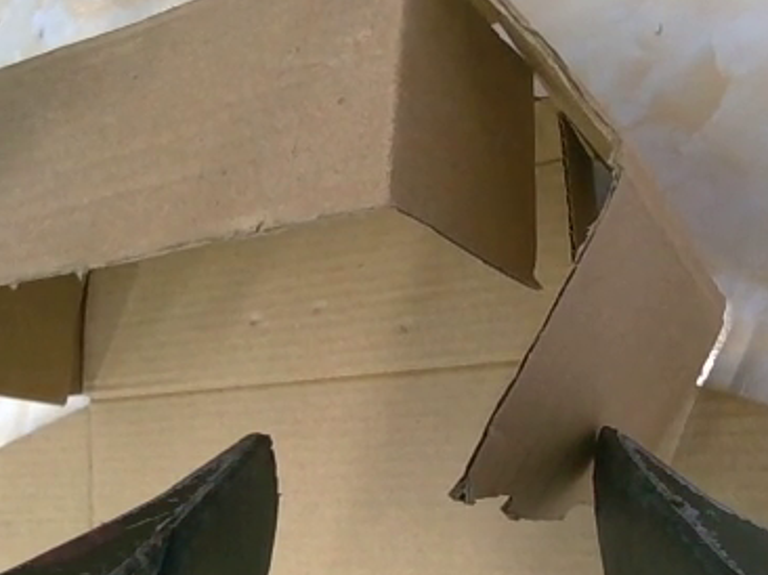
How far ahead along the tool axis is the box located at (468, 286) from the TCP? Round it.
About 7 cm.
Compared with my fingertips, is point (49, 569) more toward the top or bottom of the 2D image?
Bottom.
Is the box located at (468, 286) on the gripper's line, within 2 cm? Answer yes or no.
no
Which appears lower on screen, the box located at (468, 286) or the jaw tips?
The jaw tips.
